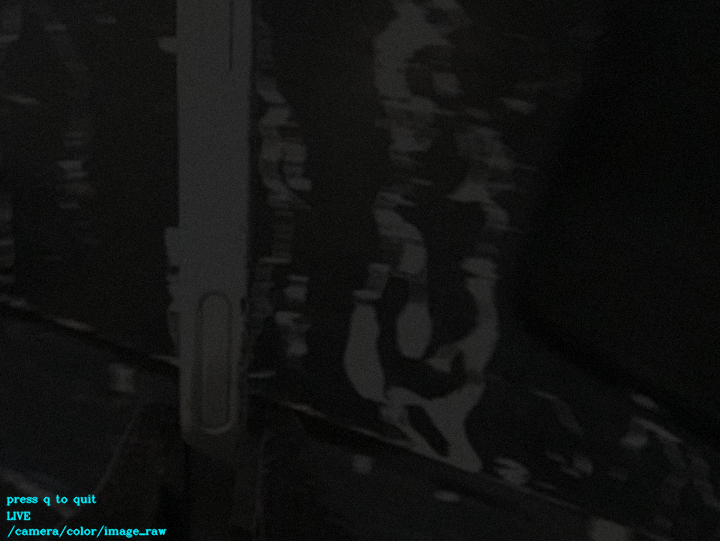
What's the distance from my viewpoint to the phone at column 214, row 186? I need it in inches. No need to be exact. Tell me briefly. Maybe 4 in.
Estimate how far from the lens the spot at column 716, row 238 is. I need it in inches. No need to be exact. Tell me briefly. Looks like 9 in.
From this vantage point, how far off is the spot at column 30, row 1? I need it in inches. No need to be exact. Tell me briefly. Roughly 13 in from the viewpoint.
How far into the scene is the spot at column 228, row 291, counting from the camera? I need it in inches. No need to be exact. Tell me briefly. It's 5 in away.
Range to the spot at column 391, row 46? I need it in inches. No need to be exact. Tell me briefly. It's about 11 in away.
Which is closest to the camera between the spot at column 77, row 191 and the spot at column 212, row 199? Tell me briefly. Closer: the spot at column 212, row 199
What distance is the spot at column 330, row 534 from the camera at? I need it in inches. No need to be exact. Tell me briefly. Depth: 4 in.
